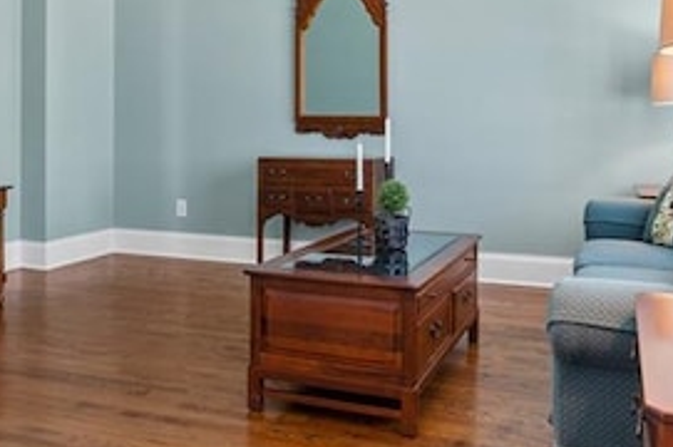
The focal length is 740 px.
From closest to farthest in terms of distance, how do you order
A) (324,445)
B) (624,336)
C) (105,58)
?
(624,336), (324,445), (105,58)

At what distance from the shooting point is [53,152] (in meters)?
4.68

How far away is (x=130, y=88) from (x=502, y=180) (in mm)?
2650

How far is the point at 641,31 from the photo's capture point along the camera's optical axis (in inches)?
156

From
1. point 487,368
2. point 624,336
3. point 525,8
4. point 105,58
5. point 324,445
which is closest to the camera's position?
point 624,336

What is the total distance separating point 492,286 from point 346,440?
216cm

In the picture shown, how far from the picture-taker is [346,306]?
243 centimetres

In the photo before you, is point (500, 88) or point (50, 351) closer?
point (50, 351)

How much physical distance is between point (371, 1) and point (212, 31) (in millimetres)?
1145

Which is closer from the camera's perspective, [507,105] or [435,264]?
[435,264]

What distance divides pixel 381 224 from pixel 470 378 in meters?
0.68

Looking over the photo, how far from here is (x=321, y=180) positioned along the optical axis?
4439mm

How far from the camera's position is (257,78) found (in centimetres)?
480

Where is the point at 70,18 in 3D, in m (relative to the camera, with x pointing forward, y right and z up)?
(4.69, -1.74, 1.34)

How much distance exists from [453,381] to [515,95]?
2.01m

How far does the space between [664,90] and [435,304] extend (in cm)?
177

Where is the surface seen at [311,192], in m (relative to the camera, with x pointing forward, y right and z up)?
(4.46, -0.15, 0.20)

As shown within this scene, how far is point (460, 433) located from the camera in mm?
2377

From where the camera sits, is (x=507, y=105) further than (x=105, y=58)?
No

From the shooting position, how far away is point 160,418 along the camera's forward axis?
2456 mm

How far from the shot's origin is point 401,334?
93.5 inches

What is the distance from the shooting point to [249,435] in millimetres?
2334

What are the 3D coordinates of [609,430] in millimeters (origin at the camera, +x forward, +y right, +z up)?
(1620, 566, -421)
